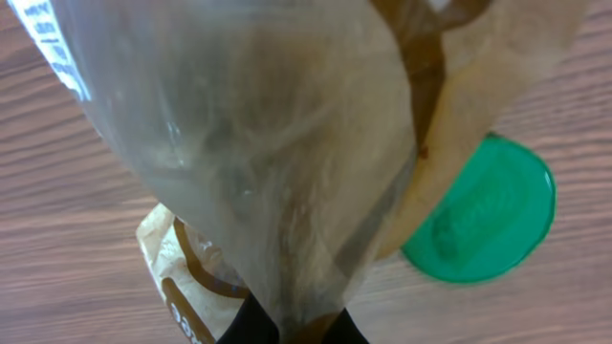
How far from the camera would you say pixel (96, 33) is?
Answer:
approximately 17.6 centimetres
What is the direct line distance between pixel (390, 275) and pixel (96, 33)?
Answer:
approximately 24.8 centimetres
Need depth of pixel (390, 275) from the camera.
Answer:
approximately 23.1 centimetres
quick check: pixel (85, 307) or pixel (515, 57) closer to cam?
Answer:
pixel (515, 57)
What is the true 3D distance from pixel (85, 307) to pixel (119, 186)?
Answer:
approximately 10.8 centimetres
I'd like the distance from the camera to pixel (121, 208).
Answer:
approximately 21.0 centimetres
